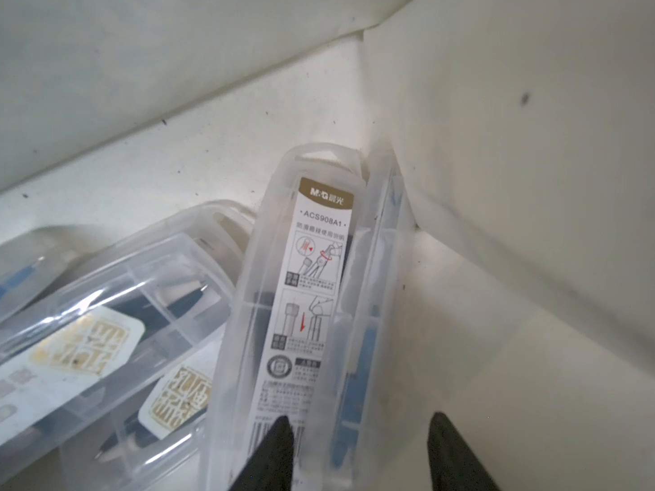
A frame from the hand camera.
the white label located at <21, 392> less than 83 mm from the end effector fingertips
Write 1 for yes and 0 for no. Answer: 0
